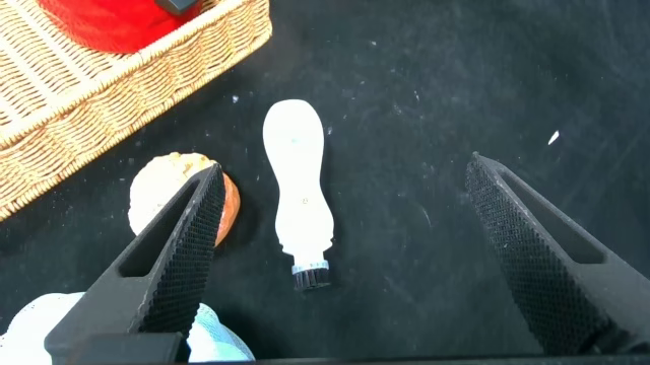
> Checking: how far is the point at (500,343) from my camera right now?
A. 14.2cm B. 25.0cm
B. 25.0cm
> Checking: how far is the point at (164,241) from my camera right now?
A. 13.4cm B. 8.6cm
B. 8.6cm
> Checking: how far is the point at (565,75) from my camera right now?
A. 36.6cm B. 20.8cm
A. 36.6cm
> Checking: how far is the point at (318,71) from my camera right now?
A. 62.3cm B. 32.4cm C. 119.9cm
B. 32.4cm
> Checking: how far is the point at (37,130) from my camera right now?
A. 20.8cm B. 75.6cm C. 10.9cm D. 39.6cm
A. 20.8cm
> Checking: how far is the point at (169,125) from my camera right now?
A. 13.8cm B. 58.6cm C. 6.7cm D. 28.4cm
D. 28.4cm
